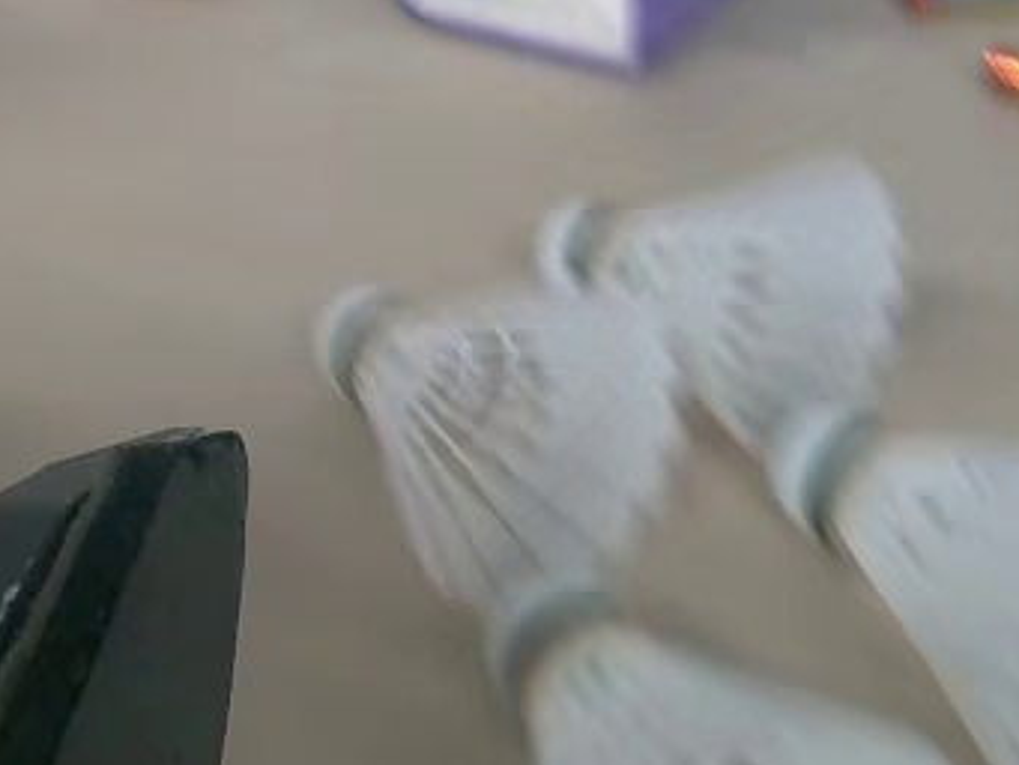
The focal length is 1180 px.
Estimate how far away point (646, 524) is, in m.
0.233
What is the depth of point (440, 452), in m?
0.227
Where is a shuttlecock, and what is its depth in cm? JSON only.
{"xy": [769, 279], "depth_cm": 23.7}
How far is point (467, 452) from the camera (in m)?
0.223
